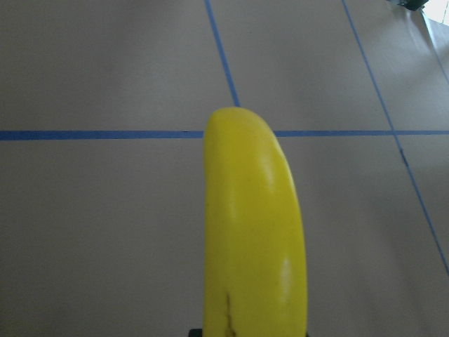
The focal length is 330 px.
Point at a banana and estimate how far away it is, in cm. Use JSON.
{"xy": [255, 265], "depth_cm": 12.9}
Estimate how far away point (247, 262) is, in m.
0.130
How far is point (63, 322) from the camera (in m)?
0.291
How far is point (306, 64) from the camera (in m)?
0.605
